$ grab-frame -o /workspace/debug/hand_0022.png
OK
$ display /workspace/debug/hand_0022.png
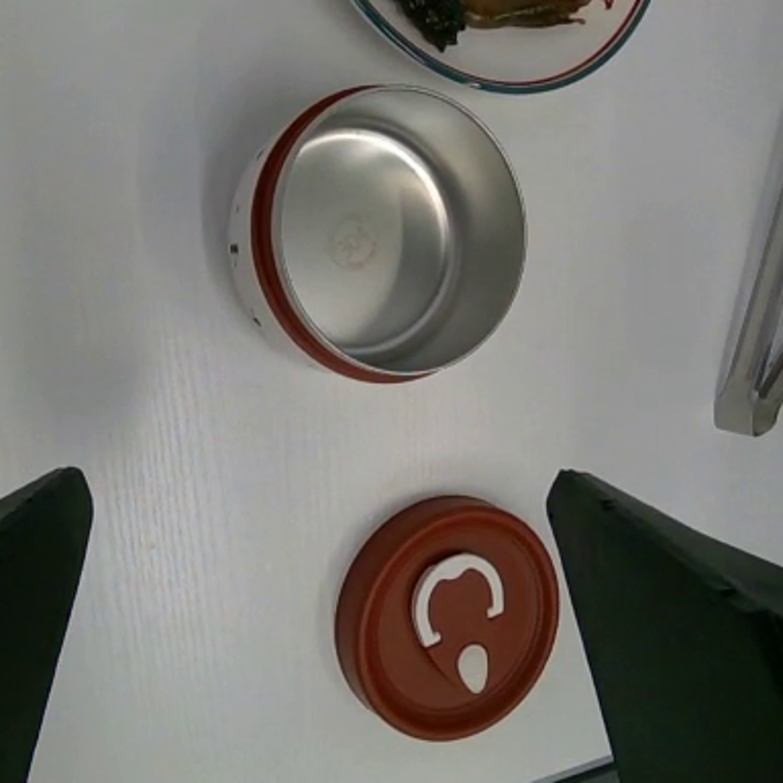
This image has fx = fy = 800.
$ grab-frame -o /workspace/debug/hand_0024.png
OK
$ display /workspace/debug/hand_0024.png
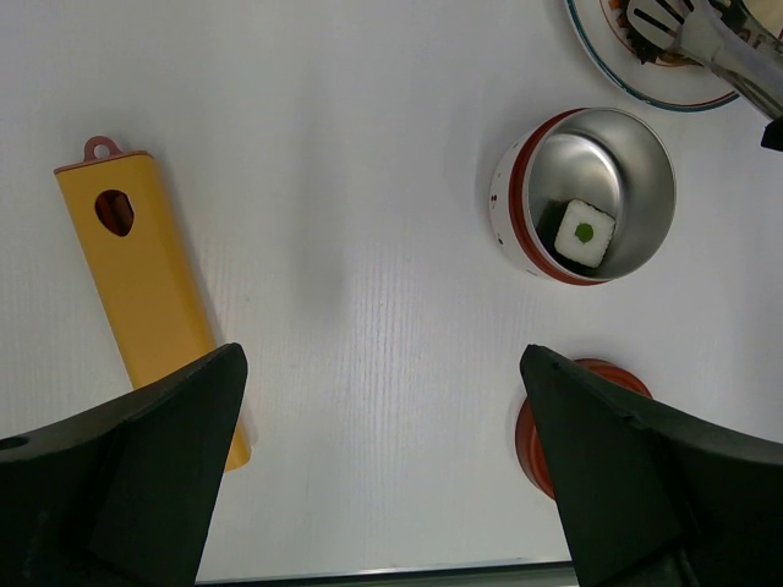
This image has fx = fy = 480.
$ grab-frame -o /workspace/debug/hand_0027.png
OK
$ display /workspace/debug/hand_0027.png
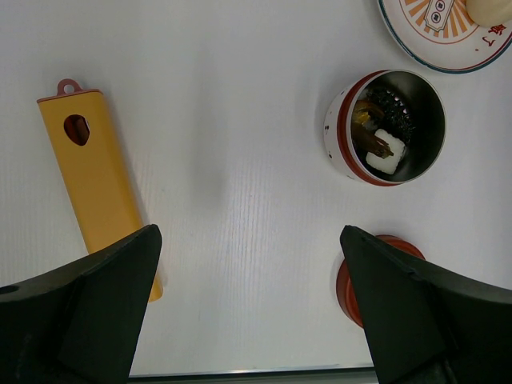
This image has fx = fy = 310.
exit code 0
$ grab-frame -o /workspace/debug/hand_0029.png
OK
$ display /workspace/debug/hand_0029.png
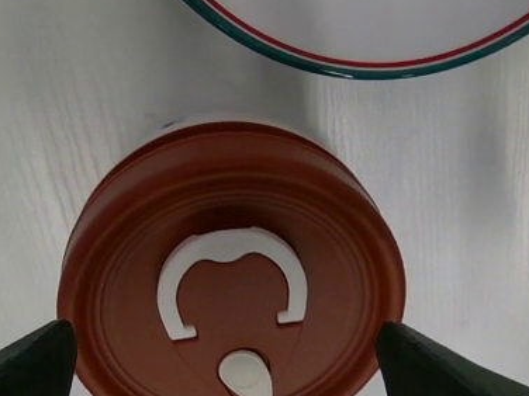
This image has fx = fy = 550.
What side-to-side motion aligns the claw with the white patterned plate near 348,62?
0.040 metres right, roughly.

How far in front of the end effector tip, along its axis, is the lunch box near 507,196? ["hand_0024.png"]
Close to 0.166 metres.

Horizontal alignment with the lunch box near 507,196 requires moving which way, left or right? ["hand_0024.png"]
From what I can see, right.

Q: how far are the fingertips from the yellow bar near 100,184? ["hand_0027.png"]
That's about 0.188 metres.

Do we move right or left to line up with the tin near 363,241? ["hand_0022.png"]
Confirmed: right.

